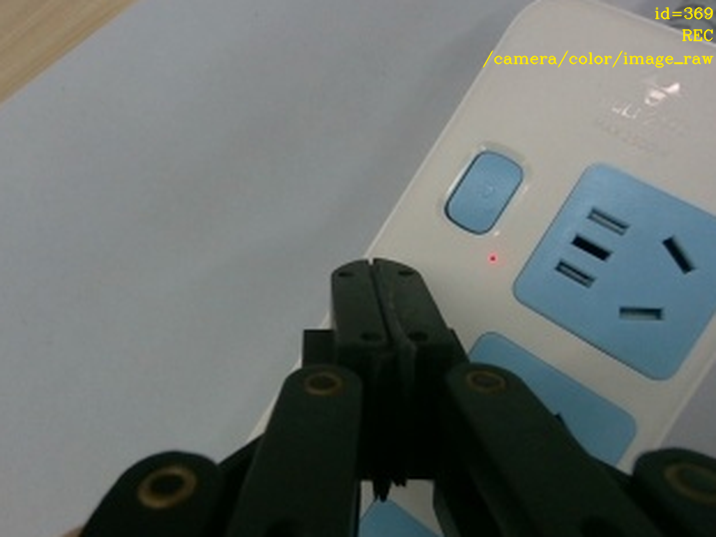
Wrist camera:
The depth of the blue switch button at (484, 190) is 11.2 centimeters.
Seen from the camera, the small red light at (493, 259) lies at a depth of 10.9 centimeters.
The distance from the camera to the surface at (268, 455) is 5.7 centimeters.
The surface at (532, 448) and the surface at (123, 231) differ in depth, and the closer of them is the surface at (532, 448).
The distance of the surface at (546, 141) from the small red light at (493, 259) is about 2.8 centimeters.
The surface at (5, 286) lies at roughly 17.1 centimeters from the camera.
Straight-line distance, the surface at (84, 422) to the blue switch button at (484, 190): 14.2 centimeters.
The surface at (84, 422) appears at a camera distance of 15.7 centimeters.
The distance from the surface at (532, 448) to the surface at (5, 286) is 18.5 centimeters.
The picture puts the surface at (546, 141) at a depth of 11.1 centimeters.
